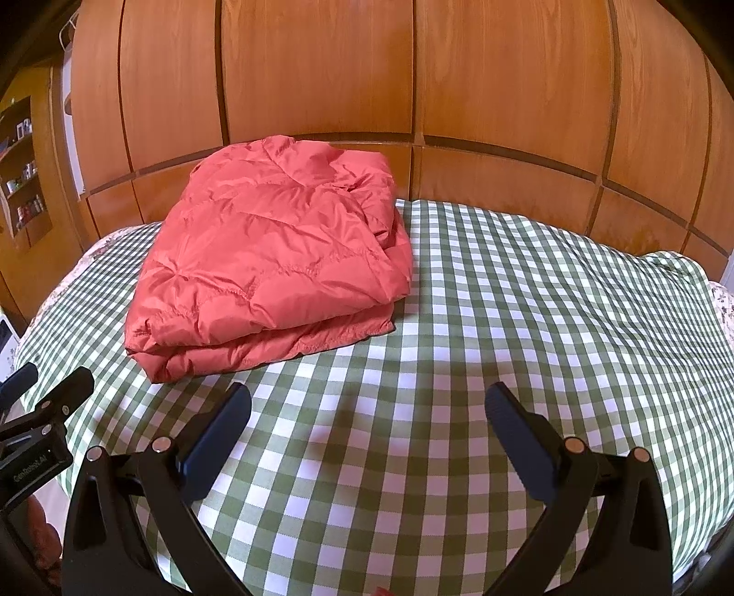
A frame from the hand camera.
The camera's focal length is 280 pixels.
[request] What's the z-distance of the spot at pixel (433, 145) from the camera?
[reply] 396 mm.
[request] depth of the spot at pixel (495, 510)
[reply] 124 mm.
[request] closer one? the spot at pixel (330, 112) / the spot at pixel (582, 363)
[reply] The spot at pixel (582, 363).
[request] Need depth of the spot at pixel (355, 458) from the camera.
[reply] 159 mm.
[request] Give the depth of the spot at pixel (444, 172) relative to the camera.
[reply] 418 mm.
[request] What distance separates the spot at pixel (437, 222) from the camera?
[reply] 408 mm.
